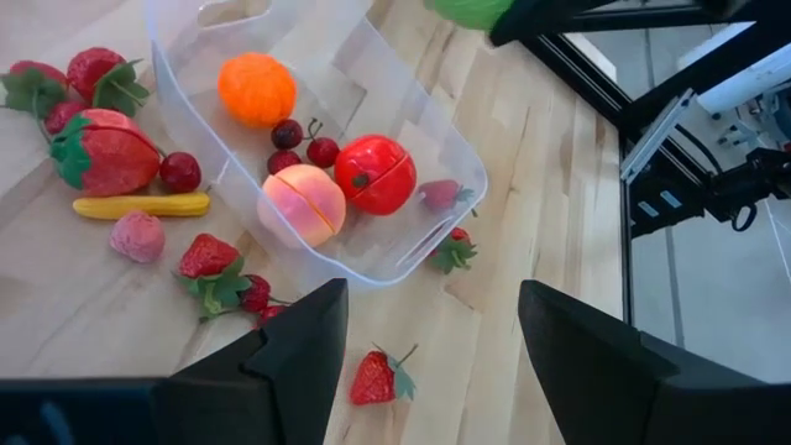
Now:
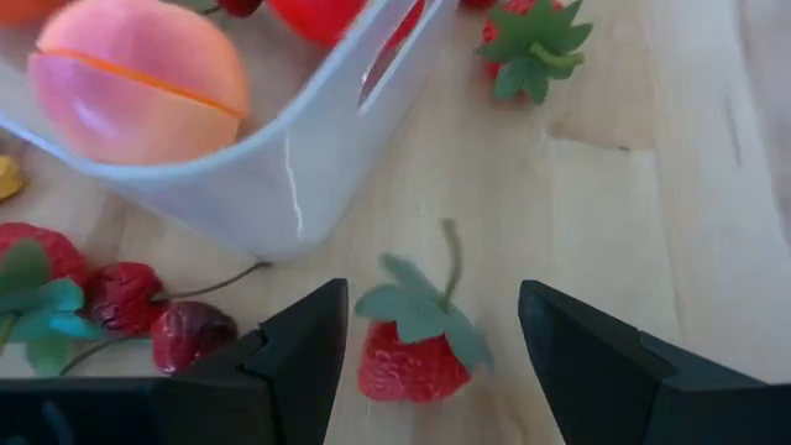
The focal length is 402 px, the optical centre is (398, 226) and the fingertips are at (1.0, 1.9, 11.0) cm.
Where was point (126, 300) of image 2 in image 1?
[259, 295]
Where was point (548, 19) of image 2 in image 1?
[464, 244]
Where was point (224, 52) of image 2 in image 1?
[344, 208]
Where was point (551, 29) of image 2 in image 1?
[463, 248]
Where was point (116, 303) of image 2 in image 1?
[253, 294]
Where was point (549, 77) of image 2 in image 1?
[454, 265]
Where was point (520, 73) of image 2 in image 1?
[444, 259]
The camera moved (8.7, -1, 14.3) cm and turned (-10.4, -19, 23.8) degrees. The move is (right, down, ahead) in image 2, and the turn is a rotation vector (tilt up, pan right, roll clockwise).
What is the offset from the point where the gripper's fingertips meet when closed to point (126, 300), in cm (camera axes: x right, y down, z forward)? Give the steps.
Match in image 1: (259, 295)
Lens distortion: small
Corrected for the turn = (259, 295) rotated by (10.4, 19, -23.8) degrees = (418, 242)
Disparity in x = 418 − 126 = 292 px
Pixels from centre = 418 − 398 = 20 px
Depth = (focal length × move right − pixels from centre × move ahead) ÷ disparity = (402 × 8.7 − 20 × 14.3) ÷ 292 = (3497.4 − 286) ÷ 292 = 3211.4 ÷ 292 = 11.0 cm
Right of the camera ≈ -7.6 cm
Down from the camera ≈ 2.1 cm
From the fingertips = (right, down, depth) − fingertips = (-7.6, 2.1, 11.0) − (1.0, 1.9, 11.0) = (-8.6, 0.2, 0.0) cm
Between the fingers? no
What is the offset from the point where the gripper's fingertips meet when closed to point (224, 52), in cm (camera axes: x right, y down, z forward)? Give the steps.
Match in image 1: (344, 208)
Lens distortion: small
Corrected for the turn = (344, 208) rotated by (10.4, 19, -23.8) degrees = (457, 131)
Disparity in x = 457 − 224 = 233 px
Pixels from centre = 457 − 398 = 59 px
Depth = (focal length × move right − pixels from centre × move ahead) ÷ disparity = (402 × 8.7 − 59 × 14.3) ÷ 233 = (3497.4 − 843.7) ÷ 233 = 2653.7 ÷ 233 = 11.4 cm
Right of the camera = (x − centre x) × depth ÷ focal length = (224 − 398) × 11.4 ÷ 402 = -4.9 cm
Down from the camera = (y − centre y) × depth ÷ focal length = (52 − 226) × 11.4 ÷ 402 = -4.9 cm
From the fingertips = (right, down, depth) − fingertips = (-4.9, -4.9, 11.4) − (1.0, 1.9, 11.0) = (-5.9, -6.8, 0.4) cm
Between the fingers? no
